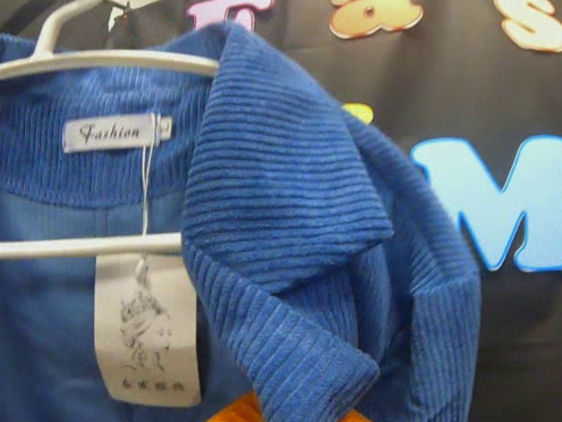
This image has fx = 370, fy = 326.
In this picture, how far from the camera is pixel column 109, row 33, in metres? It's roughly 1.117 metres from the lens.
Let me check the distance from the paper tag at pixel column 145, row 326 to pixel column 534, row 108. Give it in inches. 32.5 inches or so.
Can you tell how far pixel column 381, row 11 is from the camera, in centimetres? I'd say 77.5 centimetres.
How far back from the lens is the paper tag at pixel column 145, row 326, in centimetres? 16.1 centimetres.
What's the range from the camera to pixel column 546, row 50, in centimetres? Close to 60.7 centimetres.
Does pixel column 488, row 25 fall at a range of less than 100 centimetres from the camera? Yep
